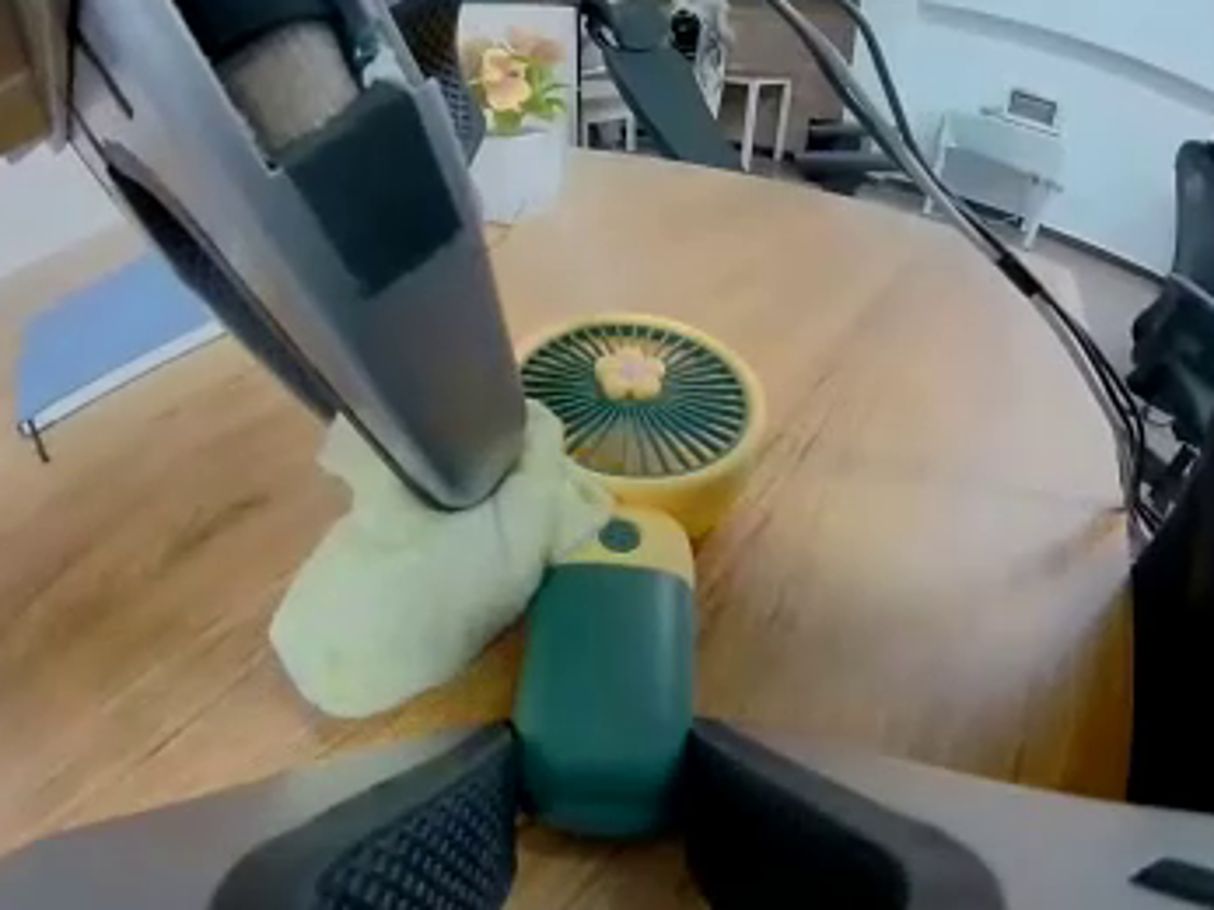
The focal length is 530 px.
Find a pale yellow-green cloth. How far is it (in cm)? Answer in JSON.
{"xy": [390, 596], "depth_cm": 10.2}
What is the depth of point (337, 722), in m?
0.116
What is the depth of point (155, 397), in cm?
22.0
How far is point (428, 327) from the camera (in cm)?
7.6
